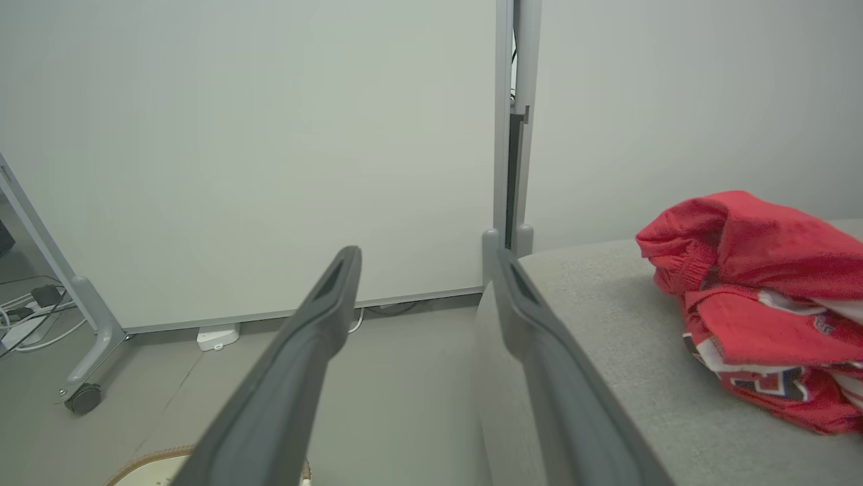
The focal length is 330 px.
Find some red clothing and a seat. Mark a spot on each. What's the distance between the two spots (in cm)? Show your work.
Red clothing: at (755, 304), depth ≈ 21.7 cm
Seat: at (607, 324), depth ≈ 31.8 cm
Gap in the image plane ≈ 6.4 cm
Depth gap = 31.8 - 21.7 = 10.1 cm
Straight-line distance = √(gap in the image plane² + depth gap²) = √(6.4² + 10.1²) = 12.0 cm
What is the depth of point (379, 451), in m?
0.58
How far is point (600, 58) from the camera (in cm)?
58.7
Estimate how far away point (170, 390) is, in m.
0.72
